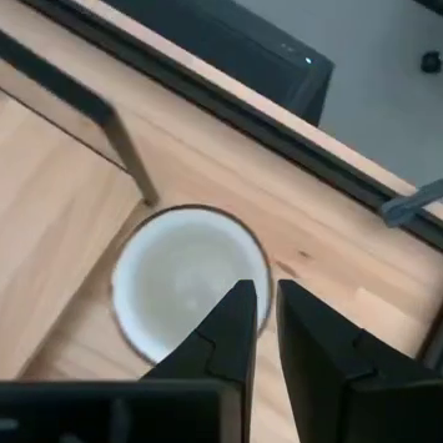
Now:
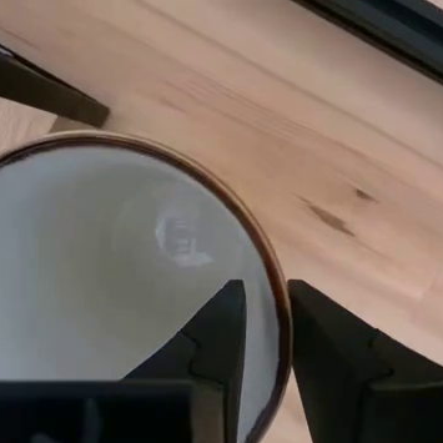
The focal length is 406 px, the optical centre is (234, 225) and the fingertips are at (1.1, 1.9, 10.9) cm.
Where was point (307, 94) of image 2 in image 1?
[271, 195]
